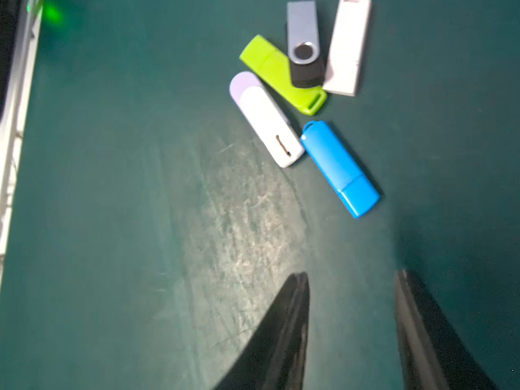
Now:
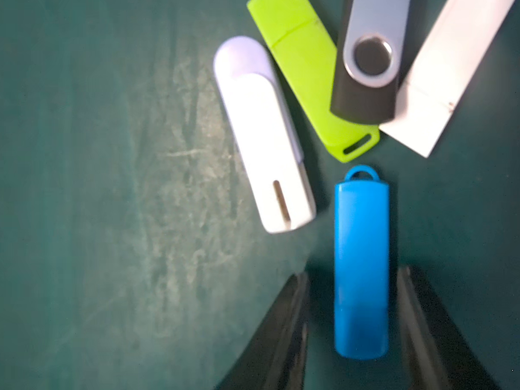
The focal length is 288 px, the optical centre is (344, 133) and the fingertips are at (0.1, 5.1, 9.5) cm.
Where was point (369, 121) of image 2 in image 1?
[315, 83]
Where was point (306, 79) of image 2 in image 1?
[279, 79]
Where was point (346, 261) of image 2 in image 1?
[325, 165]
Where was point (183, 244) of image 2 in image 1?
[236, 200]
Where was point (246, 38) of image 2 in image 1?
[244, 72]
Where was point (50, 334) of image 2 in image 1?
[170, 289]
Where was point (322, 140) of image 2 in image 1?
[295, 106]
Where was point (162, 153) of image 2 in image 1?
[213, 153]
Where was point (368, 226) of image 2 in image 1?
[328, 144]
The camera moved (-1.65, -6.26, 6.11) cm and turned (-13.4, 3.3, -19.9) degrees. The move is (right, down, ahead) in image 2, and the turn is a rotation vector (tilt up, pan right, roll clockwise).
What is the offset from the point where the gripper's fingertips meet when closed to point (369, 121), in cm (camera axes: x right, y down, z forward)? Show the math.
Match in image 1: (315, 83)
Lens distortion: small
With the camera's turn undone = (315, 83) rotated by (13.4, -3.3, 19.9) degrees = (328, -1)
Disparity in y = -1 - 121 = -122 px
Pixels from centre = -1 - 133 = -134 px
Depth = (focal length * move down - pixels from centre * move ahead) / disparity = (288 * (-6.26) - (-134) * 6.11) / (-122) = (-1802.88 - (-818.74)) / (-122) = -984.14 / (-122) = 8.1 cm
Right of the camera = (x - centre x) * depth / focal length = (369 - 344) * 8.1 / 288 = 0.7 cm
Down from the camera = (y - centre y) * depth / focal length = (121 - 133) * 8.1 / 288 = -0.3 cm
Offset = (right, down, depth) - fingertips = (0.7, -0.3, 8.1) - (0.1, 5.1, 9.5) = (0.6, -5.4, -1.4) cm
Between the fingers? no
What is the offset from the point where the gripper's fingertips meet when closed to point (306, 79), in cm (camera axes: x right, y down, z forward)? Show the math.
Match in image 1: (279, 79)
Lens distortion: small
With the camera's turn undone = (279, 79) rotated by (13.4, -3.3, 19.9) degrees = (292, -20)
Disparity in y = -20 - 79 = -99 px
Pixels from centre = -20 - 133 = -153 px
Depth = (focal length * move down - pixels from centre * move ahead) / disparity = (288 * (-6.26) - (-153) * 6.11) / (-99) = (-1802.88 - (-934.83)) / (-99) = -868.05 / (-99) = 8.8 cm
Right of the camera = (x - centre x) * depth / focal length = (306 - 344) * 8.8 / 288 = -1.2 cm
Down from the camera = (y - centre y) * depth / focal length = (79 - 133) * 8.8 / 288 = -1.7 cm
Offset = (right, down, depth) - fingertips = (-1.2, -1.7, 8.8) - (0.1, 5.1, 9.5) = (-1.3, -6.8, -0.7) cm
Between the fingers? no
